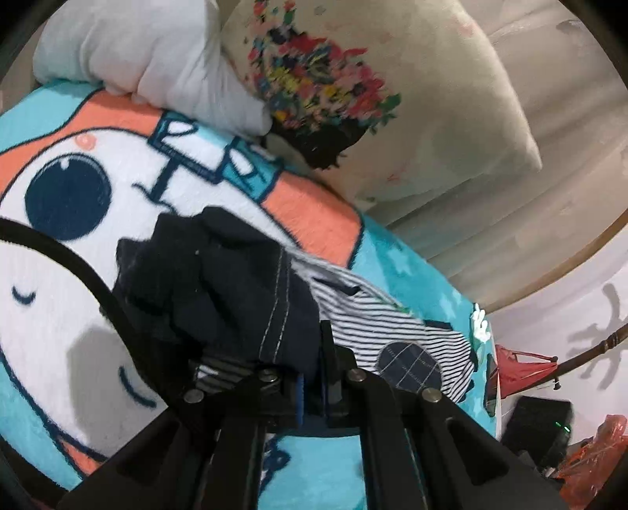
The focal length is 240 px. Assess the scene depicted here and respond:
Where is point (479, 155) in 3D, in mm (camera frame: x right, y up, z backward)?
(178, 115, -192)

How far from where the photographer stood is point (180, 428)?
0.051 metres

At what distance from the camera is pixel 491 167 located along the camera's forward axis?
203mm

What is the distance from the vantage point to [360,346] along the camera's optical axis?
0.226 metres

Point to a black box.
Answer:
(542, 432)

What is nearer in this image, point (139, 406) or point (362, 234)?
point (139, 406)

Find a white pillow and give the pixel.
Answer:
[149,59]

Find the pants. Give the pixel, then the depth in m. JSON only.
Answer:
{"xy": [385, 330], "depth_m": 0.251}

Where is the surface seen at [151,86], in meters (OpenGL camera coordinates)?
(-0.177, 0.195, -0.165)

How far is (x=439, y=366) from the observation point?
262mm

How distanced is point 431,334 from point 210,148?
358 mm

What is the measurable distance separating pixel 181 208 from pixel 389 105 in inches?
8.01

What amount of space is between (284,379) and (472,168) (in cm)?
28.0

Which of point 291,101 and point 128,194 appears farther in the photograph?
point 291,101

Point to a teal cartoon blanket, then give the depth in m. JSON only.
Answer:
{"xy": [412, 271], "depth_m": 0.365}

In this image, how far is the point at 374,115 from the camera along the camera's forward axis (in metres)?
0.186

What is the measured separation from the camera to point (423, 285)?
369mm

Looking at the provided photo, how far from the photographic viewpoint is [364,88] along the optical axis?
0.539 ft

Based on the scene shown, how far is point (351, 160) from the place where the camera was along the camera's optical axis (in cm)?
24.6

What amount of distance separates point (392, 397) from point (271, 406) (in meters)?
0.040

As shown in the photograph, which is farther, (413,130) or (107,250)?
(413,130)

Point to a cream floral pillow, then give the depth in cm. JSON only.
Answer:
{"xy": [353, 90], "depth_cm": 17.0}
